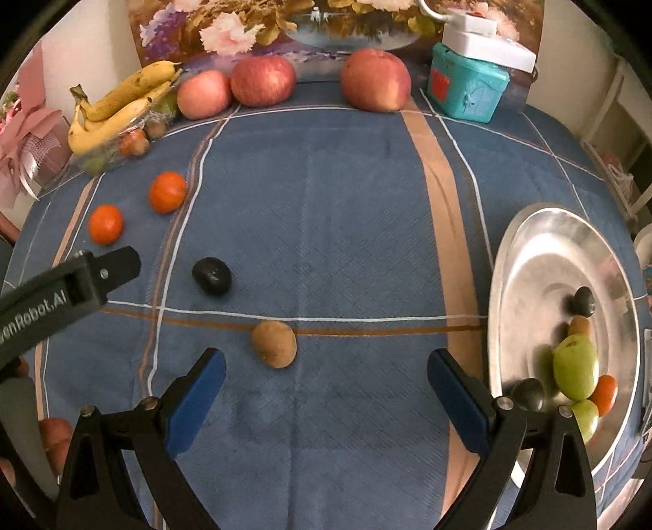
point [128, 374] depth from viewpoint	131 millimeters.
the brown kiwi at [273, 344] camera depth	122 millimeters.
farther from viewpoint point [378, 394] vs point [129, 288]	Point [129, 288].
farther object (point [397, 378] | point [192, 95])	Point [192, 95].
nearer item, point [410, 154] vs point [259, 403]	Point [259, 403].
